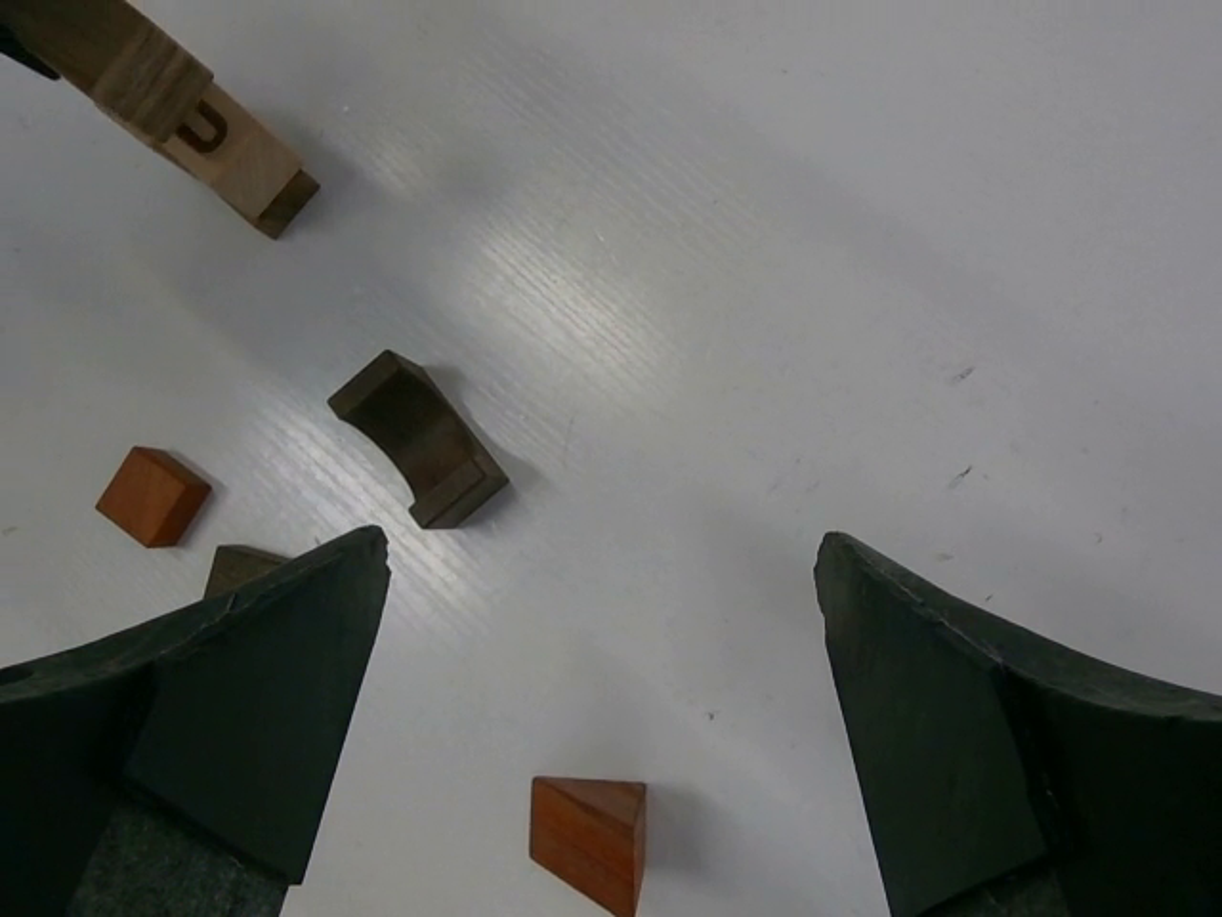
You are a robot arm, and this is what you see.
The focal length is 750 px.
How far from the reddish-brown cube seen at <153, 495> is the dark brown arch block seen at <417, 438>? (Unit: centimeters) 10.8 centimeters
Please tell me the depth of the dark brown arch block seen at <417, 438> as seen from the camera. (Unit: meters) 0.275 meters
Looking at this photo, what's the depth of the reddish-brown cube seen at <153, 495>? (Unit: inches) 11.3 inches
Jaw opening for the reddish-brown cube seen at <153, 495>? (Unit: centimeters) 3.3 centimeters
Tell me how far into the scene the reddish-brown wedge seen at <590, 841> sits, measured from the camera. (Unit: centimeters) 24.2 centimeters
